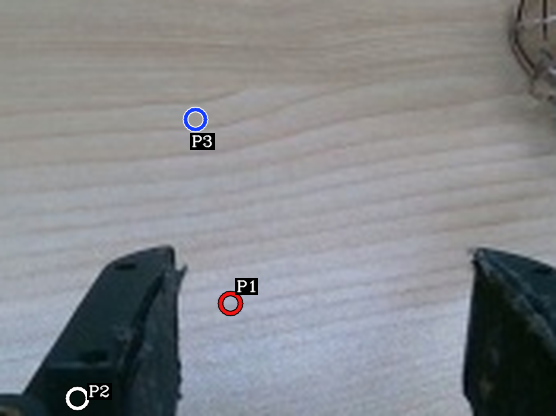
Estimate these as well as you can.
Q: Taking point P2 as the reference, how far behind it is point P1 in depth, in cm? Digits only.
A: 8.4
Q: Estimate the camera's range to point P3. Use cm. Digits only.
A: 18.9
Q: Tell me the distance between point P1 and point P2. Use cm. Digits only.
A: 8.5
